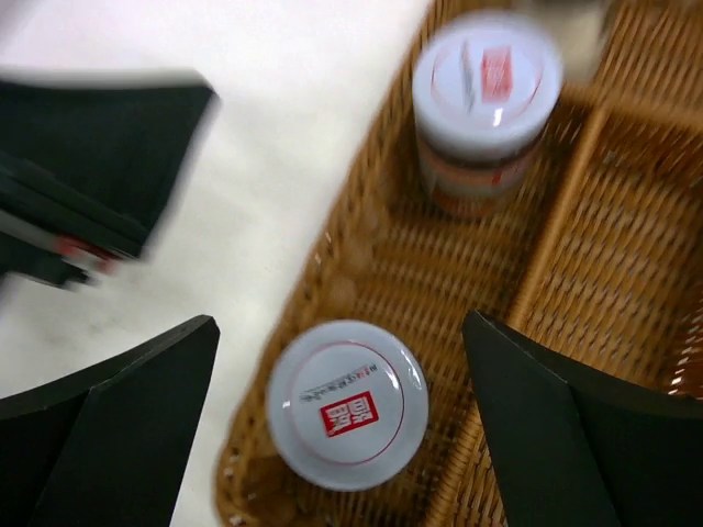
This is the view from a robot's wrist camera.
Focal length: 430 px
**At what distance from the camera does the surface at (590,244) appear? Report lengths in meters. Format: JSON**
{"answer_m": 0.248}

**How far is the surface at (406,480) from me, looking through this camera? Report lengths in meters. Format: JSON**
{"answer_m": 0.236}

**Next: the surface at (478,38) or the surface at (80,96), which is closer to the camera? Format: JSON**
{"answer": "surface at (80,96)"}

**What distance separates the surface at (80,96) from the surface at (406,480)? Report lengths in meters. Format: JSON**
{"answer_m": 0.233}

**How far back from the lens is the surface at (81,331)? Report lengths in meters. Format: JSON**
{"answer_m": 0.312}

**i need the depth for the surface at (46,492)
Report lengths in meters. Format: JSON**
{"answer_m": 0.066}

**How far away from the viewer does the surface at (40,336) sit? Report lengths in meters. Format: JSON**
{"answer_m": 0.318}

